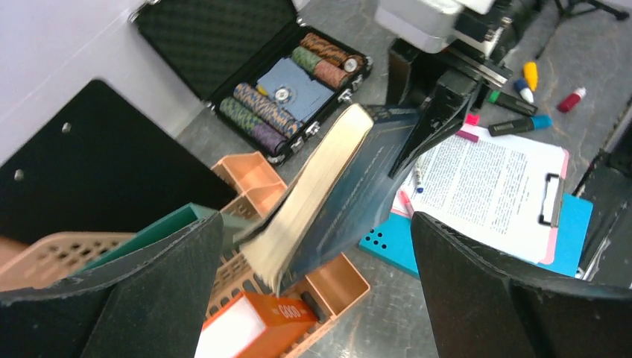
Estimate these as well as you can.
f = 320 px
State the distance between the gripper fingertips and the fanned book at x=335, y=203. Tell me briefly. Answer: The gap between the jaw tips and the fanned book at x=335, y=203 is about 0.062 m.
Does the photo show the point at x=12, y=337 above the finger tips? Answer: No.
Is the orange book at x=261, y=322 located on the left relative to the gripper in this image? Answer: yes
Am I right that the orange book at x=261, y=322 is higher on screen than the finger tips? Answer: No.
